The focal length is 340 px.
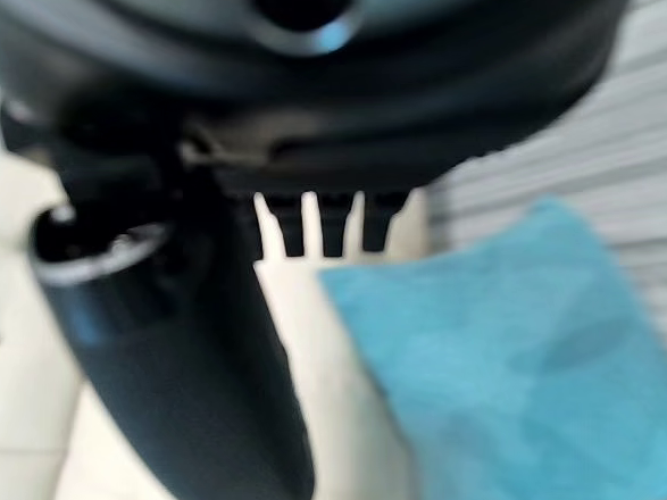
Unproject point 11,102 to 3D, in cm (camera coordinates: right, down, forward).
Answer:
(-4.5, -2.1, 4.7)

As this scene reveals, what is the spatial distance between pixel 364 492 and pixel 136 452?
0.322 meters

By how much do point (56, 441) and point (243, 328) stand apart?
75.8 cm

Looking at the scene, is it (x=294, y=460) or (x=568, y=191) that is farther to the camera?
(x=568, y=191)

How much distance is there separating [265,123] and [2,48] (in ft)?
0.107

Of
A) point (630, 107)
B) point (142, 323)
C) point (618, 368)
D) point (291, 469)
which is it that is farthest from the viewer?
point (630, 107)

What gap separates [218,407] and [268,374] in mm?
11

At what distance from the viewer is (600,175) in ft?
1.799

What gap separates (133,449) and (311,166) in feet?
0.209

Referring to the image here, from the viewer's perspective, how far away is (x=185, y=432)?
0.061m

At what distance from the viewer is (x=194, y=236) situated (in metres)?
0.057

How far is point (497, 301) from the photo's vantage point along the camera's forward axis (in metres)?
0.353

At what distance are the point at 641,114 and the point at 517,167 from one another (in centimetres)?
18.0

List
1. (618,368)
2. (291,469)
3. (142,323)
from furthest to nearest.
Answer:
(618,368)
(291,469)
(142,323)

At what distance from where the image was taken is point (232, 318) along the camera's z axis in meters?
0.060

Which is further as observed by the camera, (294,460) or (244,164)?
(294,460)

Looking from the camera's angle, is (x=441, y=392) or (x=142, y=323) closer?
(x=142, y=323)

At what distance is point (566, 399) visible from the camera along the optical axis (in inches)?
12.59

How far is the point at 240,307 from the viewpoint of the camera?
6.2 centimetres

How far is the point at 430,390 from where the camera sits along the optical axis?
1.109 ft

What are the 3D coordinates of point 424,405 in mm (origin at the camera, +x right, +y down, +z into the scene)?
(91, 155, 341)

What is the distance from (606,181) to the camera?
54.0cm

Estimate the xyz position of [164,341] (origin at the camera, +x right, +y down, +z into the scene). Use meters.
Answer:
(-0.027, 0.014, 0.053)
